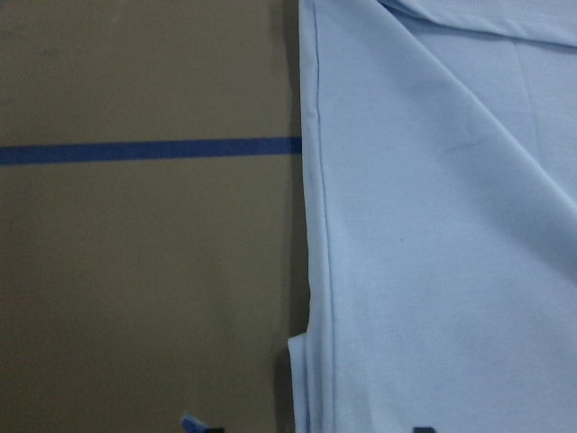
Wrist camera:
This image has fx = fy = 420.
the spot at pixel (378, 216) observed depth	21 centimetres
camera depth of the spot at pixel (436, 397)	19 centimetres
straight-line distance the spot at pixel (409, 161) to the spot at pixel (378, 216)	4 centimetres
